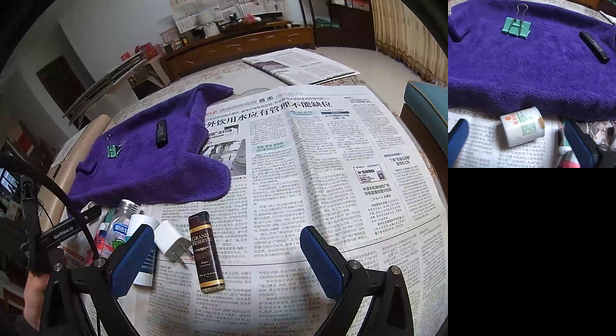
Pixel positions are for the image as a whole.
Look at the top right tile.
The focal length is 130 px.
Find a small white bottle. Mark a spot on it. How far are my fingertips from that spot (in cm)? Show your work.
Where the fingertips would meet: at (516, 119), depth ≈ 13.1 cm
Small white bottle: at (522, 128), depth ≈ 9.5 cm
Ahead = object depth - fingertip depth = 9.5 - 13.1 = -3.6 cm
Right of the fingertips ≈ 0.4 cm
Down from the fingertips ≈ -0.2 cm
Straight-line distance = √(ahead² + right² + down²) = √((-3.6)² + 0.4² + (-0.2)²) = 3.6 cm
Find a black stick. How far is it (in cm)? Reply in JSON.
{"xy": [594, 47], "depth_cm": 19.5}
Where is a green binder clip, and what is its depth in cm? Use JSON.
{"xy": [516, 28], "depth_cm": 19.2}
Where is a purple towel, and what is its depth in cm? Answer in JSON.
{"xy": [518, 73], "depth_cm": 15.4}
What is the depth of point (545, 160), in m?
0.105
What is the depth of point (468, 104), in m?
0.118
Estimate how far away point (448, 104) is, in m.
0.120
